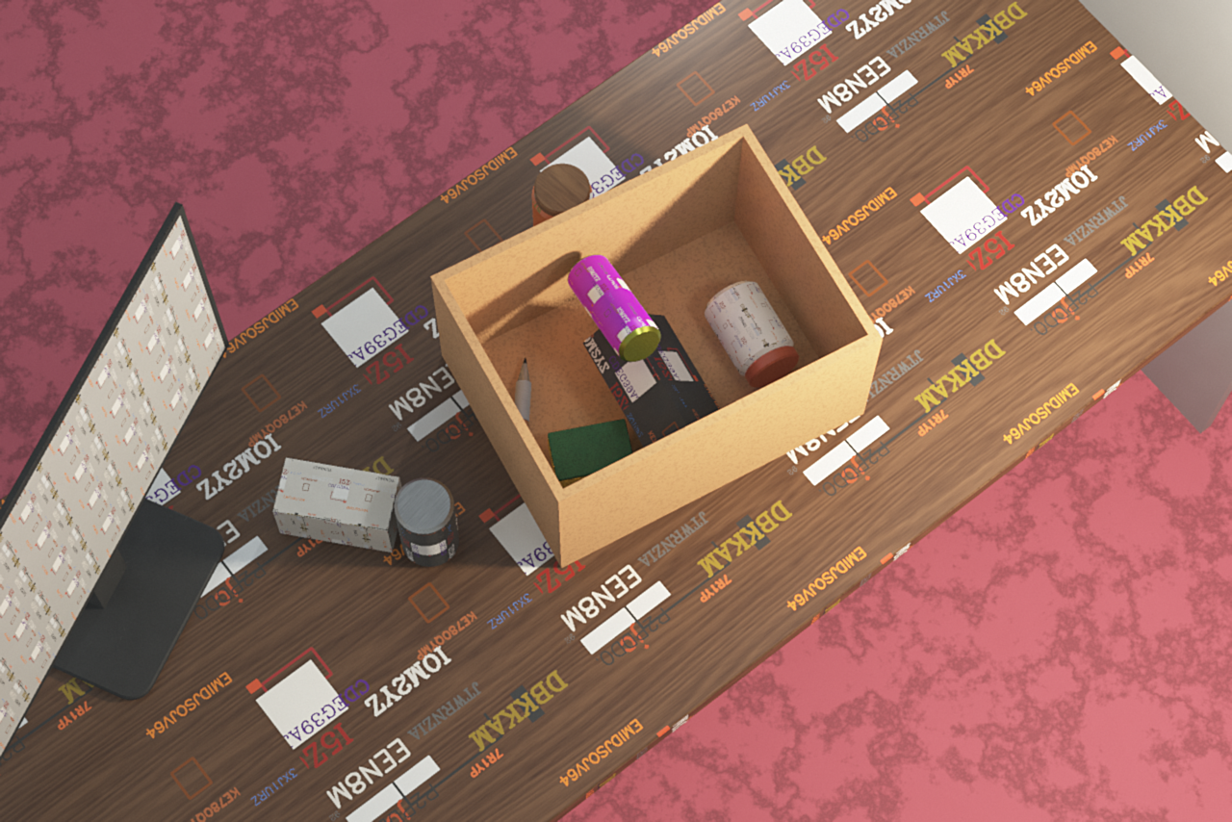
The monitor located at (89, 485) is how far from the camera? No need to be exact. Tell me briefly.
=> It's 9 feet away.
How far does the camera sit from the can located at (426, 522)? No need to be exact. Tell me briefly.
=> Its depth is about 9 feet.
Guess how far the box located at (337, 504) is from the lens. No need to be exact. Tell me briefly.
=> The box located at (337, 504) sits about 10 feet away.
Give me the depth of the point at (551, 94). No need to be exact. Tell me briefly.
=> The point at (551, 94) sits about 13 feet away.
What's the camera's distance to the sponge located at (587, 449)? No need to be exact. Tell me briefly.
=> About 10 feet.
